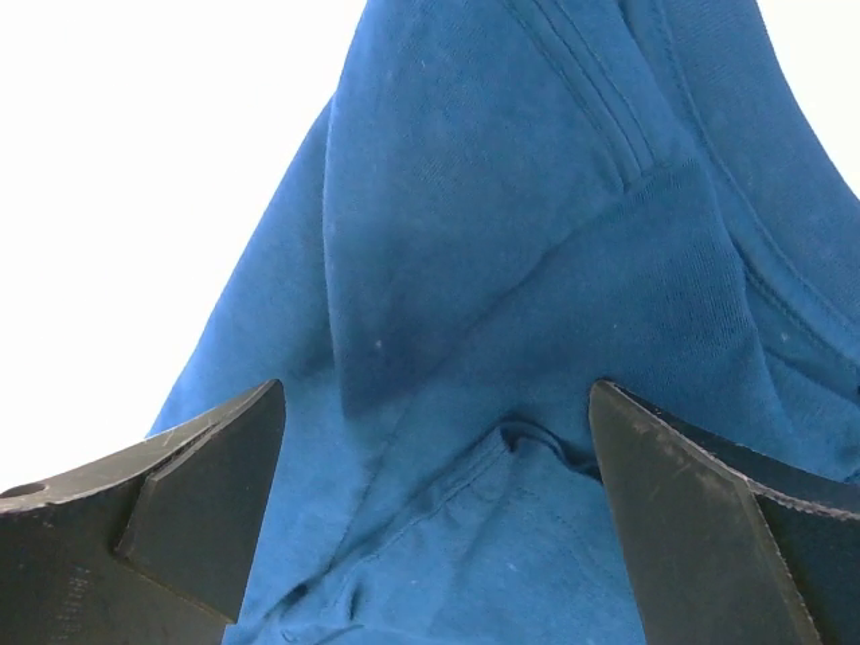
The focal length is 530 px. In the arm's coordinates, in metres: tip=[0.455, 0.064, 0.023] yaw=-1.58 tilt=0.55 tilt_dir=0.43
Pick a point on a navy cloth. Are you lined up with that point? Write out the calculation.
Navy cloth: pixel (542, 198)
Where the gripper would land: (436, 393)
Offset right in the image ≈ 0.025 m
Offset up in the image ≈ 0.055 m
Image right, in the arm's axes = (cos(yaw), sin(yaw)) = (cos(-1.58), sin(-1.58)) = (-0.009, -1.000)
Image up, in the arm's axes = (-sin(yaw), cos(yaw)) = (1.000, -0.009)
Move = offset right × image right + offset up × image up = 0.025 × (-0.009, -1.000) + 0.055 × (1.000, -0.009) = (0.055, -0.025) m
New position = tip + move = (0.455, 0.064) + (0.055, -0.025) = (0.510, 0.039) m
Length of the move = √(0.055² + (-0.025)²) = 0.060 m
Lined up (within 0.02 m)? 0.060 ≥ 0.02, so no
